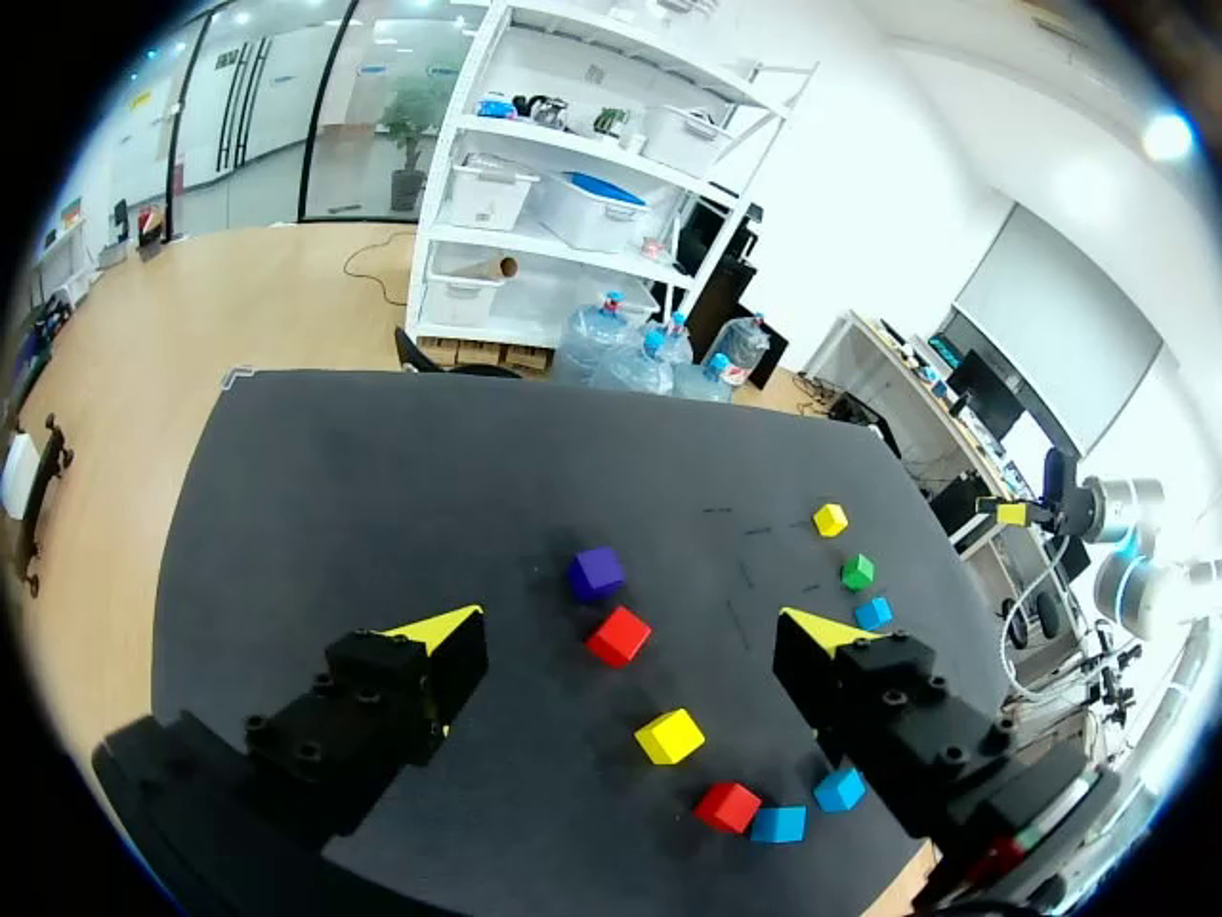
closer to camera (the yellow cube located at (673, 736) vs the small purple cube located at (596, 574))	the yellow cube
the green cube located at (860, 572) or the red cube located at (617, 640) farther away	the green cube
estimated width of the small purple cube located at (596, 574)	4 cm
